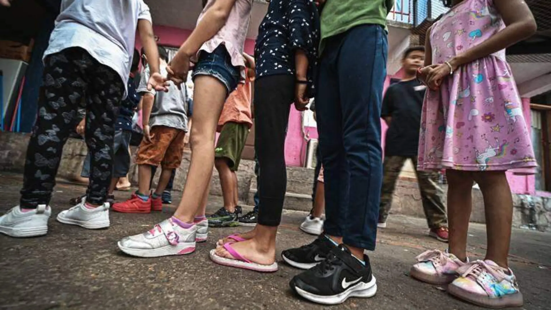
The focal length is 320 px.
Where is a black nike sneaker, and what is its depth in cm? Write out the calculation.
Pixel: (336, 279)
Edges: (291, 287), (371, 273)
Span in the image = √((371 - 291)² + (287 - 273)²) = 81 px
Actual span ≈ 19.2 cm
Distance = focal length × actual span / span in the image = 320 × 19.2 / 81 = 75.9 cm
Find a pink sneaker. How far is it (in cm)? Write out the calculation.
Pixel: (486, 285)
Edges: (455, 279), (522, 294)
Span in the image = √((522 - 455)² + (294 - 279)²) = 69 px
Actual span ≈ 18.2 cm
Distance = focal length × actual span / span in the image = 320 × 18.2 / 69 = 84.4 cm
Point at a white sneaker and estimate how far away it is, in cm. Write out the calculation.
Pixel: (161, 241)
Edges: (118, 247), (195, 236)
Span in the image = √((195 - 118)² + (247 - 236)²) = 78 px
Actual span ≈ 21.4 cm
Distance = focal length × actual span / span in the image = 320 × 21.4 / 78 = 87.8 cm
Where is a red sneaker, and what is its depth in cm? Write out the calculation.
Pixel: (133, 205)
Edges: (111, 207), (151, 204)
Span in the image = √((151 - 111)² + (207 - 204)²) = 40 px
Actual span ≈ 20.1 cm
Distance = focal length × actual span / span in the image = 320 × 20.1 / 40 = 160.8 cm
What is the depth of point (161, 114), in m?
1.808
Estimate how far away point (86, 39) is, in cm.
104.2
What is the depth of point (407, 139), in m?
1.961
